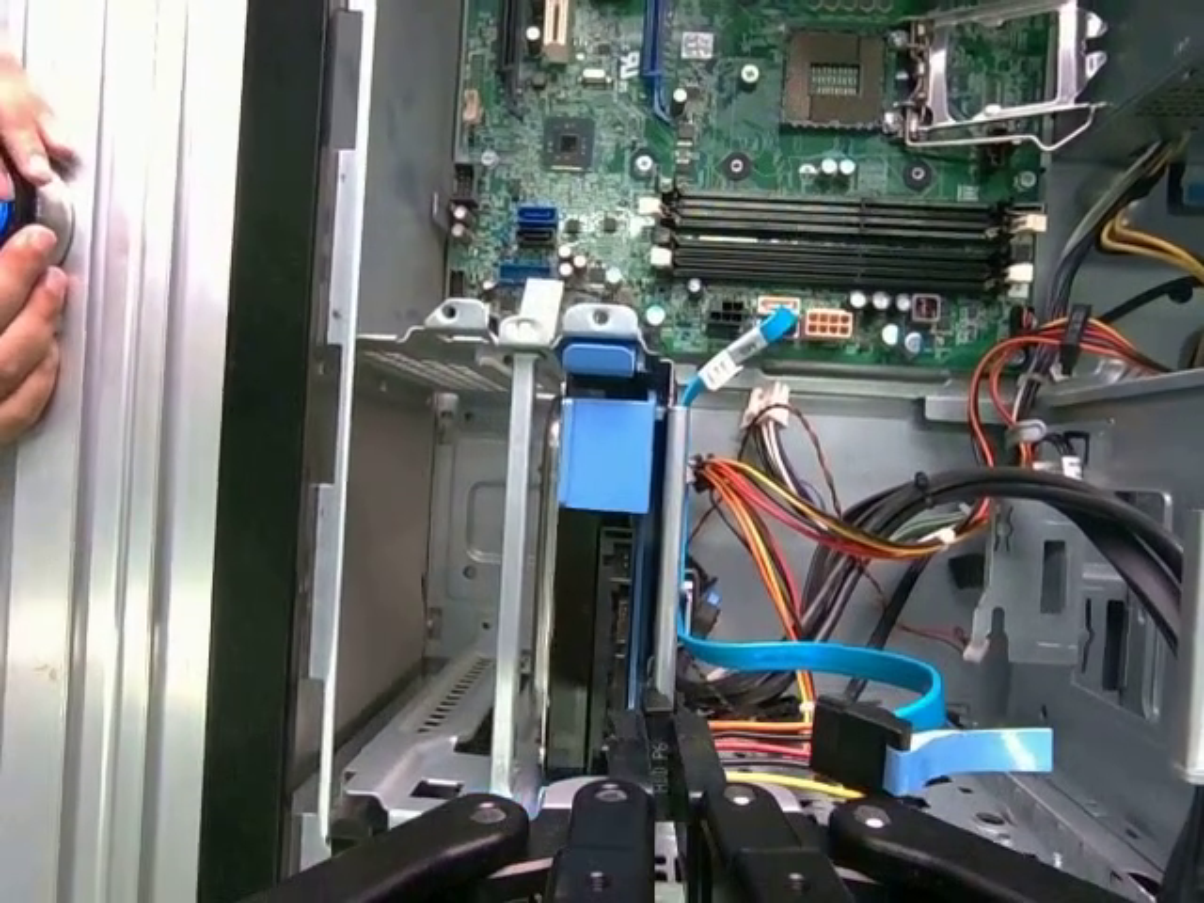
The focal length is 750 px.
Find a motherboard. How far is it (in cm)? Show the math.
Location: (697, 160)
Edge pixels: (456, 178), (1041, 185)
Span in pixels = sqrt((1041 - 456)^2 + (185 - 178)^2) = 585 px
Actual span ≈ 24.4 cm
Depth = focal length * actual span / span in pixels = 750 * 24.4 / 585 = 31.3 cm
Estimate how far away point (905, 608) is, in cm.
32.4
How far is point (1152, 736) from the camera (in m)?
0.223
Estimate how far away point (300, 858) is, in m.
0.170
